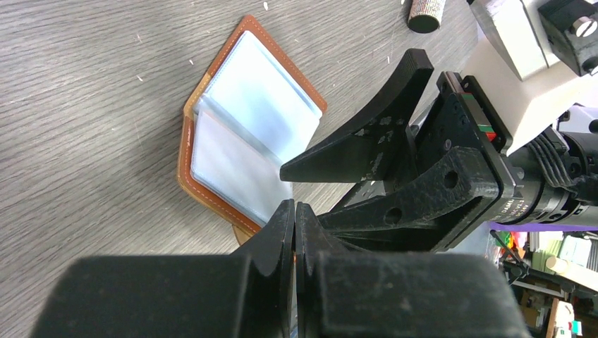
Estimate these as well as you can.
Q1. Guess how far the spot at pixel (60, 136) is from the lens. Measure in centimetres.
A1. Roughly 15.0 cm.

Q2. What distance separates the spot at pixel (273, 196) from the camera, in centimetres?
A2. Roughly 21.2 cm.

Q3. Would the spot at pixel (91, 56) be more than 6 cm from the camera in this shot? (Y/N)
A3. Y.

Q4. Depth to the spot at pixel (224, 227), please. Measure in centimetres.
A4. Roughly 22.0 cm.

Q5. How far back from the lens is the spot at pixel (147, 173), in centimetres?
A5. Roughly 18.0 cm.

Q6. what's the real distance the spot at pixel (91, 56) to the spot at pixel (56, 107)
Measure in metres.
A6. Roughly 0.031 m.

